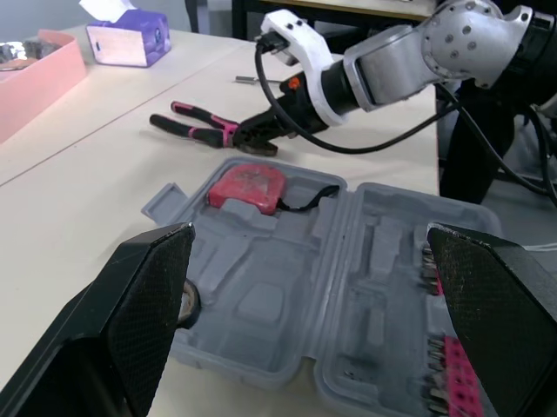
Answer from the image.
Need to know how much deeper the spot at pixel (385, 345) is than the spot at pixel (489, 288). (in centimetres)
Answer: 13.2 centimetres
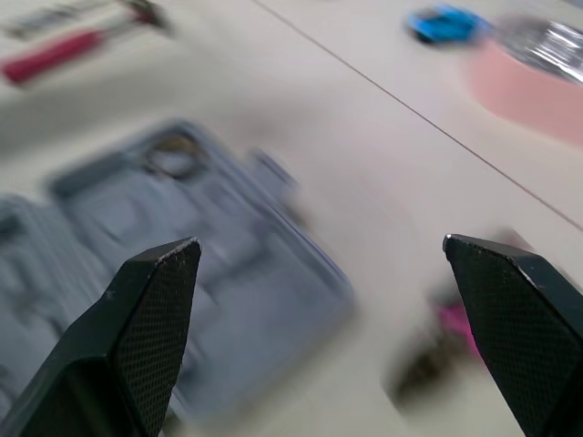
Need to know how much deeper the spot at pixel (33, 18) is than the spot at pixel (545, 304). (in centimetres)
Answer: 33.4 centimetres
